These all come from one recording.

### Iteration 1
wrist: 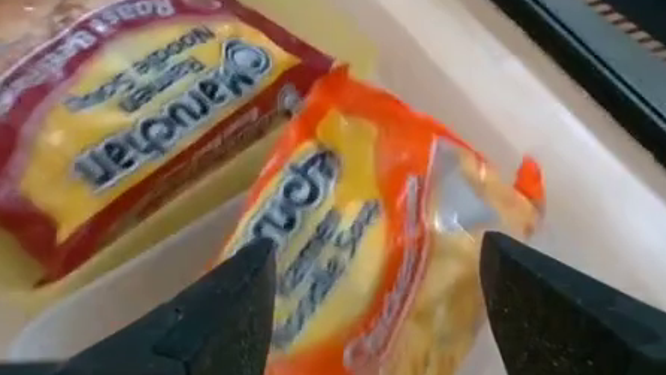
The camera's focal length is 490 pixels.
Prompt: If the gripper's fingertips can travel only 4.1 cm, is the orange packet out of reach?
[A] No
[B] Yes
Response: [B]


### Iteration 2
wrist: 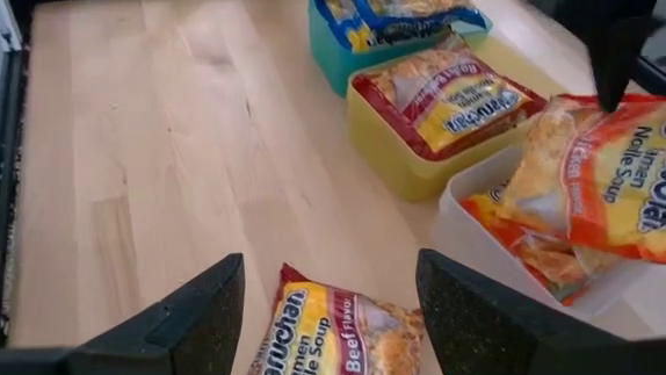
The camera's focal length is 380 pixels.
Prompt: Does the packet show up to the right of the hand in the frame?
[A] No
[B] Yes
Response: [B]

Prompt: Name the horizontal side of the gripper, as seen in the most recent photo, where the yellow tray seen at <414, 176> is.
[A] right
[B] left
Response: [A]

